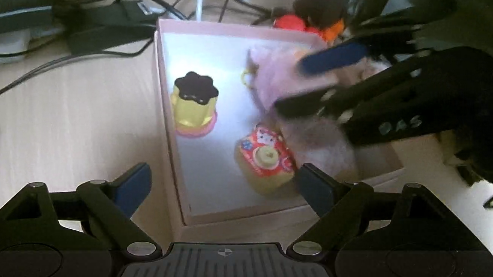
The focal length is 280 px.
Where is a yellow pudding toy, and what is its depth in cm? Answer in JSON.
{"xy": [194, 103], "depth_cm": 24.1}
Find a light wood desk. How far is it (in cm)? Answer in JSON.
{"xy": [54, 106], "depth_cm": 24.7}
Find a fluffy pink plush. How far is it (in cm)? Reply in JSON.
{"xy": [283, 80], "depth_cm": 25.5}
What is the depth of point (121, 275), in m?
0.05
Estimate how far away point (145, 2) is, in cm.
35.7
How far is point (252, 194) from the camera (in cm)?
24.0
